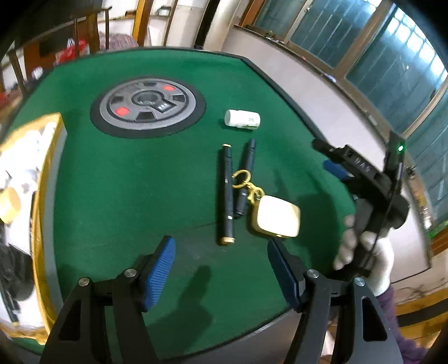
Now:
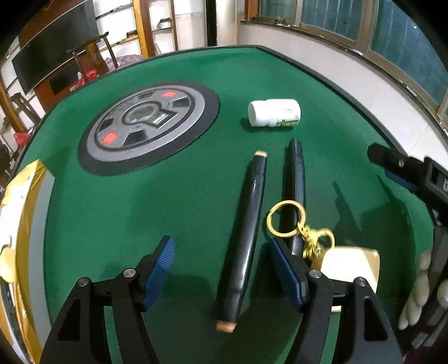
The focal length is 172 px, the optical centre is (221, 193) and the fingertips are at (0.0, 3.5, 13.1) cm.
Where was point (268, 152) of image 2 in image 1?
[233, 144]
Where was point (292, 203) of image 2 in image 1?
[243, 171]
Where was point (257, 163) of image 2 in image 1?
[226, 150]
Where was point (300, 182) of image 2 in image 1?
[251, 163]
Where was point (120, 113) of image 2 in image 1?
[129, 94]
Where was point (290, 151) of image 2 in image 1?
[248, 144]
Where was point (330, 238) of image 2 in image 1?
[263, 191]
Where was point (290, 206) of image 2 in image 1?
[242, 174]
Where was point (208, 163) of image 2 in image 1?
[195, 143]
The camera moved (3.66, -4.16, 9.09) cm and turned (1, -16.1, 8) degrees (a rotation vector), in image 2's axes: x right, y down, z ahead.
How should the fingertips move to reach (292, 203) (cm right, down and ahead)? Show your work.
Same point in image 1: (243, 171)
Lens distortion: small
Without the rotation = (243, 171) rotated by (-1, 16.1, -8) degrees = (292, 166)
Shift in y = 166 - 203 = -37 px
Pixels from centre = 166 - 193 = -27 px
Depth = (focal length * move down - pixels from centre * move ahead) / shift = (172 * (-4.16) - (-27) * 9.09) / (-37) = (-715.52 - (-245.43)) / (-37) = -470.09 / (-37) = 12.7 cm
Right of the camera: about 5.6 cm
Down from the camera: about 0.8 cm
From the fingertips = (right, down, depth) - fingertips = (5.6, 0.8, 12.7) - (0.0, 3.5, 13.1) = (5.6, -2.7, -0.4) cm
Between the fingers? no
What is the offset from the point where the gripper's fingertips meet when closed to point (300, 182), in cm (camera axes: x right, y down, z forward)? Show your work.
Same point in image 1: (251, 163)
Lens distortion: small
Without the rotation = (251, 163) rotated by (-1, 16.1, -8) degrees = (300, 156)
Shift in y = 156 - 182 = -26 px
Pixels from centre = 156 - 193 = -37 px
Depth = (focal length * move down - pixels from centre * move ahead) / shift = (172 * (-4.16) - (-37) * 9.09) / (-26) = (-715.52 - (-336.33)) / (-26) = -379.19 / (-26) = 14.6 cm
Right of the camera: about 7.3 cm
Down from the camera: about -1.0 cm
From the fingertips = (right, down, depth) - fingertips = (7.3, -1.0, 14.6) - (0.0, 3.5, 13.1) = (7.3, -4.5, 1.5) cm
Between the fingers? no
